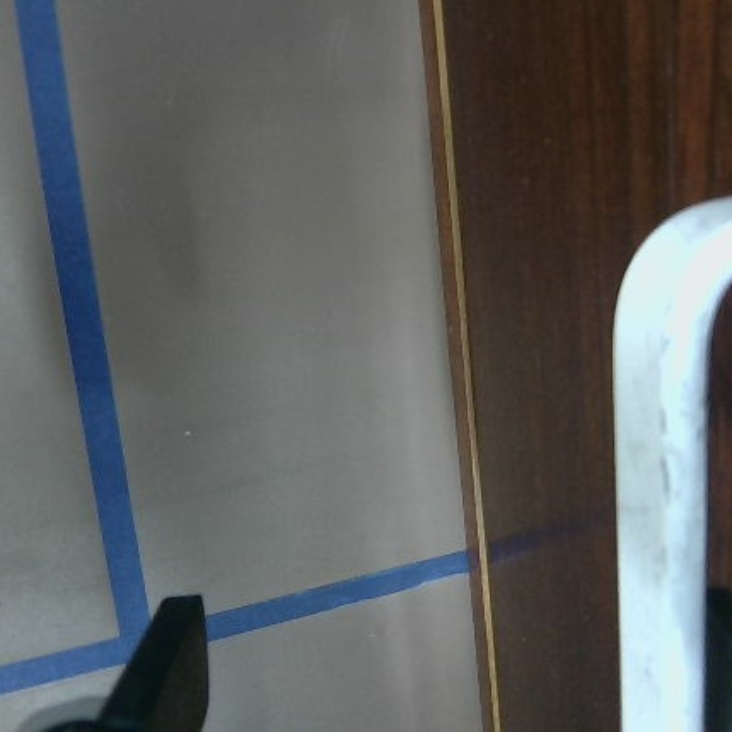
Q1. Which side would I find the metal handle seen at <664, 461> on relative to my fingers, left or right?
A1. Right

